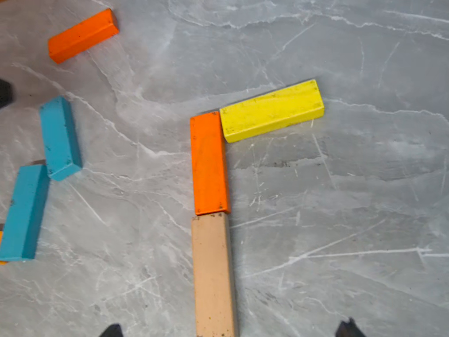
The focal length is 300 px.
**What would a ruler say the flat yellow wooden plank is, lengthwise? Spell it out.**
Nine centimetres.

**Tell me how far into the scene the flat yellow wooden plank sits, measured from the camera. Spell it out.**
Twenty-seven centimetres.

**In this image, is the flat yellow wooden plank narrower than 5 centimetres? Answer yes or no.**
Yes.

